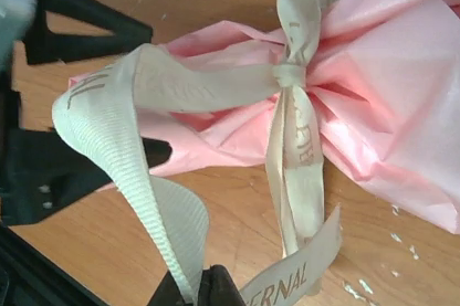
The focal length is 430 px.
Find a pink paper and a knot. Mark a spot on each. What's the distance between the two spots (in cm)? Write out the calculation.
Pink paper: at (428, 125), depth ≈ 18.1 cm
Knot: at (290, 75), depth ≈ 21.0 cm
Gap across the image ≈ 5.8 cm
Depth gap = 21.0 - 18.1 = 2.9 cm
Straight-line distance = √(gap across the image² + depth gap²) = √(5.8² + 2.9²) = 6.5 cm
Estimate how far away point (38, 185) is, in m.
0.193
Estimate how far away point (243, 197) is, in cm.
31.6
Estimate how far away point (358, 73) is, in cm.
20.0
